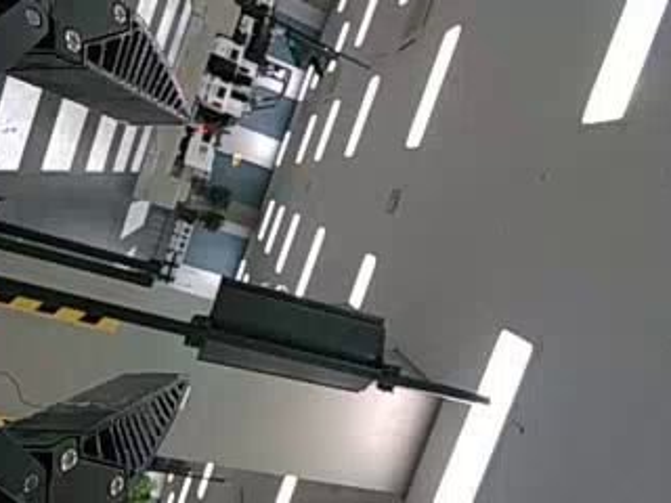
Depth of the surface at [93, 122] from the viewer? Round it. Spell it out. three hundred forty-seven centimetres
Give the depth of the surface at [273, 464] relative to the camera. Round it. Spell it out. two hundred fifty-two centimetres
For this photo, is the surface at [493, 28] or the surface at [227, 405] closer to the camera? the surface at [227, 405]
